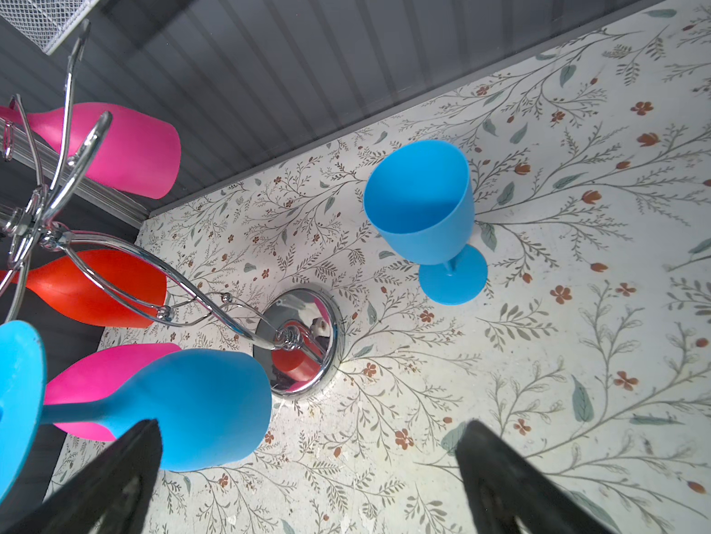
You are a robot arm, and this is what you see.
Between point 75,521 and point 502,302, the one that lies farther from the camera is point 502,302.
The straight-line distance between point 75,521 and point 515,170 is 0.456m.
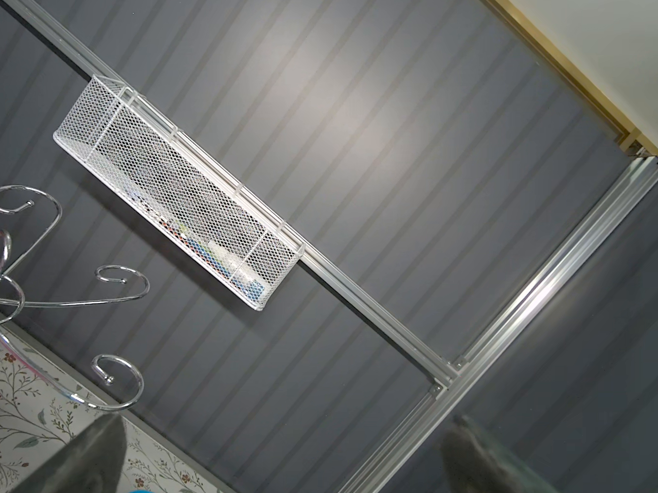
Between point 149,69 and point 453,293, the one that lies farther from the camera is point 453,293.
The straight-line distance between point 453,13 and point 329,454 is 0.803m.
